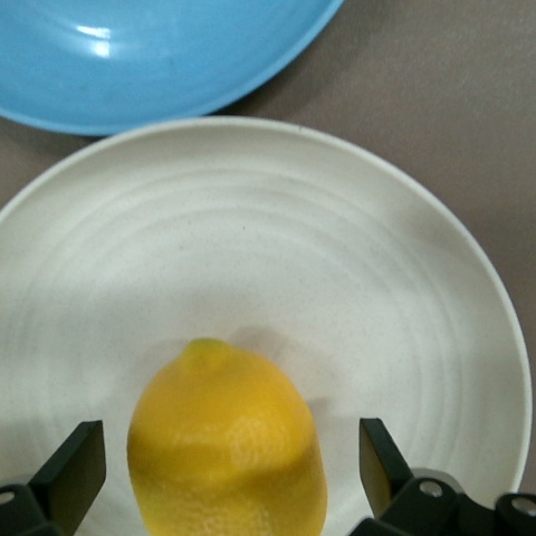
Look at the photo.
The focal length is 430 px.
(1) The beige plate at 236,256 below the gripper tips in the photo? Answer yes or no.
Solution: No.
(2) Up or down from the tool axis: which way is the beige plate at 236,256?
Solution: Up.
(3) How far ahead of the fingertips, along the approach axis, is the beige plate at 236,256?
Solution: 15 mm.
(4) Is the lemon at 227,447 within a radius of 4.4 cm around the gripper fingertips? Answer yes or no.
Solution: Yes.
